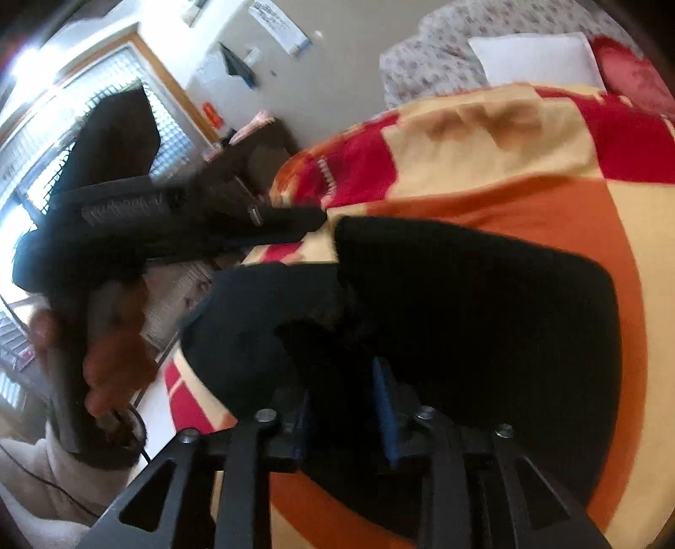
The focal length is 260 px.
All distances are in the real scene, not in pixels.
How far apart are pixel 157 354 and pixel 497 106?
99.08 inches

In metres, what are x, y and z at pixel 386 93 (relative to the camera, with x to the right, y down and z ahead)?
(0.183, -0.798, 0.764)

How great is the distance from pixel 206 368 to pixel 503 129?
1.260 ft

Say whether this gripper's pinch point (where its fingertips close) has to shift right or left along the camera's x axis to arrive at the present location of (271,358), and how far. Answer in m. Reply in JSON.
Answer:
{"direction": "left", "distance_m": 0.051}

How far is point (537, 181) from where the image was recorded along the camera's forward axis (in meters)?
0.163

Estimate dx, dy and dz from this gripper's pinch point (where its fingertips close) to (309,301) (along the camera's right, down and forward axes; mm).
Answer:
(-25, -35, 75)

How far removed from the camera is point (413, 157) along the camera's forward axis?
278 millimetres

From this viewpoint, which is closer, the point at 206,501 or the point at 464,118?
the point at 206,501

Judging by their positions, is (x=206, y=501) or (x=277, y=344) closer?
(x=206, y=501)

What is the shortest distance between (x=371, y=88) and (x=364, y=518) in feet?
4.880

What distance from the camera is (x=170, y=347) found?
1.834 metres

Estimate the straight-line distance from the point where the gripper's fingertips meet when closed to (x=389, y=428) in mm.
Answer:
57

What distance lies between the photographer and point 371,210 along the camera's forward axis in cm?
25.5

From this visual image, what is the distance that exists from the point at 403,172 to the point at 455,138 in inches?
3.25

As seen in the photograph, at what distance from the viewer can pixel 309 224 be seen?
13.1 centimetres

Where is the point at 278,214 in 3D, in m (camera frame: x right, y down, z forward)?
(-0.029, -0.041, 0.120)

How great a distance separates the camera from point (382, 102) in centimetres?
103.3

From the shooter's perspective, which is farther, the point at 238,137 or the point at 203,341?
the point at 238,137

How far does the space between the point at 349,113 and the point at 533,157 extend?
138.0 centimetres

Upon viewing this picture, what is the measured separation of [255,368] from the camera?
0.615ft

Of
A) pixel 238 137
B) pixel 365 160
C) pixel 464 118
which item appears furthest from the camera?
pixel 238 137

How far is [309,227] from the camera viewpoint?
5.17 inches

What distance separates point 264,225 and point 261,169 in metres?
2.223

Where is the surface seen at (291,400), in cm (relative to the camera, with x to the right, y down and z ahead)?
(-1.7, 3.6, 8.6)

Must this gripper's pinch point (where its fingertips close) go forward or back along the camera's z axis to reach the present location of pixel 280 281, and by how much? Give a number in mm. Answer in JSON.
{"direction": "forward", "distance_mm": 106}

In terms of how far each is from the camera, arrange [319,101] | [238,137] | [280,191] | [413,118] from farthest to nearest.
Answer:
[238,137], [319,101], [280,191], [413,118]

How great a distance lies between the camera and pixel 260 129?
1377mm
